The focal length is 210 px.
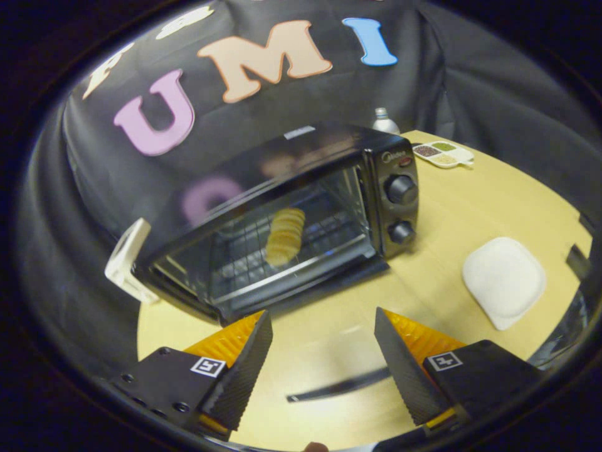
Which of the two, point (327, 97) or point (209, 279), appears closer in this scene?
point (209, 279)

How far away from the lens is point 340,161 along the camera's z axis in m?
0.18

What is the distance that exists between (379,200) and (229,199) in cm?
15.0

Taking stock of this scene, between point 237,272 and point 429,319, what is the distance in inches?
11.09

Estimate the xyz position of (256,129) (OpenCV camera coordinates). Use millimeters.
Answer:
(-152, -355, 587)

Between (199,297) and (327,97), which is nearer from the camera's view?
(199,297)

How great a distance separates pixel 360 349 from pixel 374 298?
0.285 feet

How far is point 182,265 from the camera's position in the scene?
0.22 meters

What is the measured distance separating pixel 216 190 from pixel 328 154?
13.1cm

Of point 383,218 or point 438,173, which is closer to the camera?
point 383,218

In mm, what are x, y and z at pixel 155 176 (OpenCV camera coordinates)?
(-550, -215, 608)

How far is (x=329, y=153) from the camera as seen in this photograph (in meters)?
0.19

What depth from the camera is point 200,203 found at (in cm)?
21.0

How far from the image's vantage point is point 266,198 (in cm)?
17.2

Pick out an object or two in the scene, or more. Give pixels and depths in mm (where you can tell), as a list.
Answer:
- black toaster oven [293, 213]
- white rounded dish [504, 281]
- yellow table [469, 200]: 324 mm
- bottle [385, 121]: 372 mm

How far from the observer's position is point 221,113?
520 mm

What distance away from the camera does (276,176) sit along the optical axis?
0.615ft

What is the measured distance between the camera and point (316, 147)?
22.0cm
